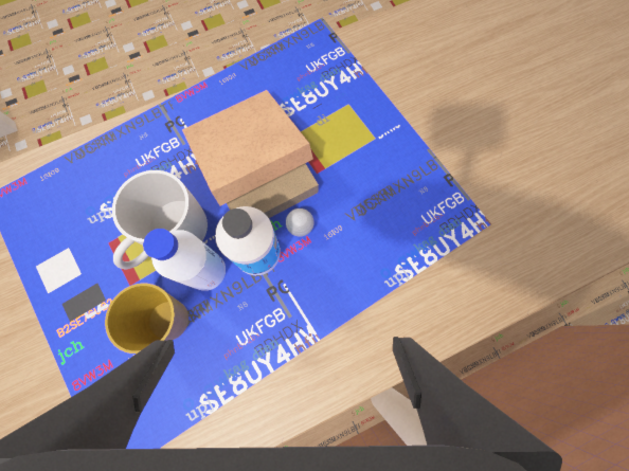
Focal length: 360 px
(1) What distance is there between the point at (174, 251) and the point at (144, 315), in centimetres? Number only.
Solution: 18
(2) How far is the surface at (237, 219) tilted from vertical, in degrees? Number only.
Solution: 90
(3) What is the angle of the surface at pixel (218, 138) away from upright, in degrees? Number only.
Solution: 70
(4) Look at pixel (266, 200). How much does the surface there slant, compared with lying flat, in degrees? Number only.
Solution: 0
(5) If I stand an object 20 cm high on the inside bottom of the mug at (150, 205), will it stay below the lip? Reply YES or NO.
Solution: NO
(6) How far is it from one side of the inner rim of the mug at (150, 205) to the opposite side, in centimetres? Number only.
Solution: 9
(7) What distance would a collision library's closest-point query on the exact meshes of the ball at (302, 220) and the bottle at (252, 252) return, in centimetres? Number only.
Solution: 2
